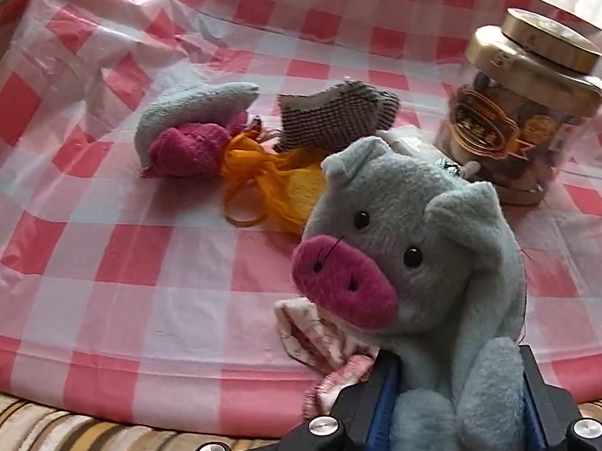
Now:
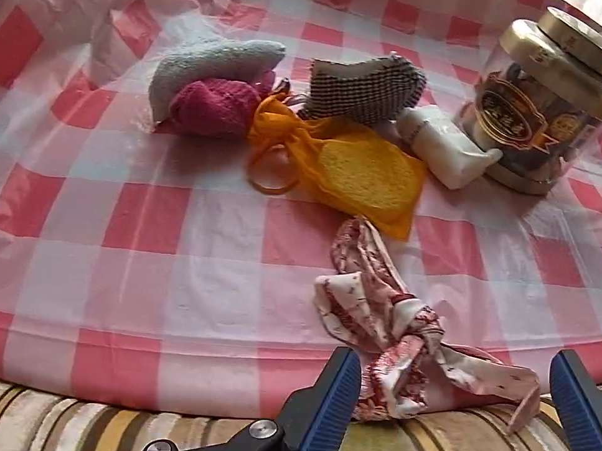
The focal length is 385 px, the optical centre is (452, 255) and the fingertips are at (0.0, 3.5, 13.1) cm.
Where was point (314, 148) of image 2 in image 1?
[280, 180]
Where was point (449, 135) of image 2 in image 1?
[420, 153]
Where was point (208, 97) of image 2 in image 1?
[182, 141]
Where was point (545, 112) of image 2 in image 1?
[516, 117]
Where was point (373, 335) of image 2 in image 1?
[327, 356]
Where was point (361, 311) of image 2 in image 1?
[314, 332]
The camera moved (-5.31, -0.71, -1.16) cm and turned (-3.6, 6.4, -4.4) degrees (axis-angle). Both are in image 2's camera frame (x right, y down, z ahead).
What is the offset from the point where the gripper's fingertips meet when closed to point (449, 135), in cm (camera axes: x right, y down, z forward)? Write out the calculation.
Same point in image 1: (420, 153)
Lens distortion: small
Without the rotation = (420, 153) rotated by (3.6, -6.4, 4.4) degrees = (384, 121)
Parallax in x = 384 - 449 = -65 px
Pixels from centre = 384 - 452 = -68 px
Depth = (focal length · move right - pixels from centre · move ahead) / parallax = (385 · (-5.31) - (-68) · (-1.16)) / (-65) = (-2044.35 - 78.88) / (-65) = -2123.23 / (-65) = 32.7 cm
Right of the camera ≈ -0.3 cm
Down from the camera ≈ -10.5 cm
From the fingertips = (right, down, depth) - fingertips = (-0.3, -10.5, 32.7) - (0.0, 3.5, 13.1) = (-0.3, -14.0, 19.6) cm
Between the fingers? no
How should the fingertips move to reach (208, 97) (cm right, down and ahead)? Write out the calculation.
Same point in image 1: (182, 141)
Lens distortion: too large to triangulate
Depth ≈ 21.1 cm
Right of the camera ≈ -16.9 cm
Down from the camera ≈ -11.0 cm
From the fingertips = (right, down, depth) - fingertips = (-16.9, -11.0, 21.1) - (0.0, 3.5, 13.1) = (-16.9, -14.5, 8.0) cm
Between the fingers? no
